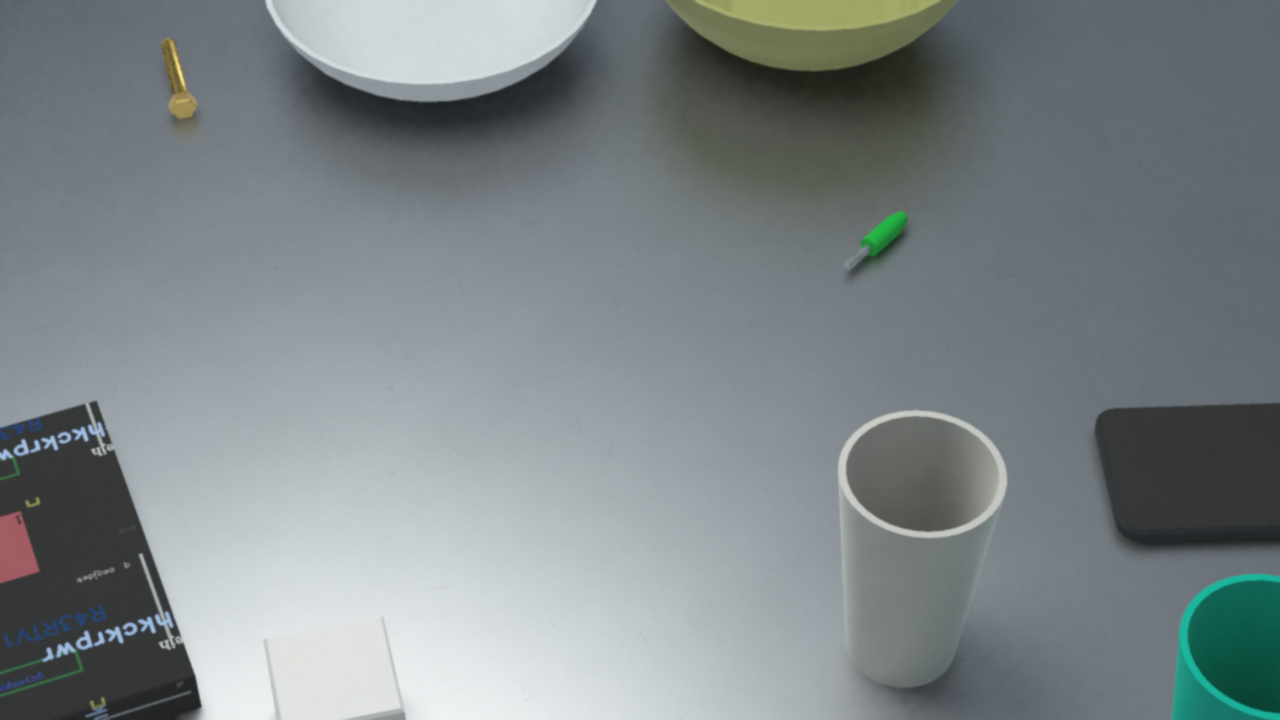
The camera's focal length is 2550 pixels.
Which is nearer to us in this shot, the cup near (x=910, y=569) or the bolt near (x=180, y=96)?
Answer: the cup
Tell me how far into the scene the plug near (x=879, y=237) sits, measured from the camera. Answer in inches.
Answer: ~49.3 inches
What's nearer the camera in this picture, the spot at pixel (x=10, y=601) or the spot at pixel (x=484, y=1)?
Answer: the spot at pixel (x=10, y=601)
From this vantage point, how far off is the spot at pixel (x=1024, y=31)? Answer in inches.
Answer: ~54.3 inches
the camera and the spot at pixel (x=329, y=649) more than 28 inches apart? Write 1 for yes and 0 for no.
Answer: 1
Could you estimate how far the spot at pixel (x=13, y=653) is from the camera? Answer in inches.
Answer: ~41.7 inches
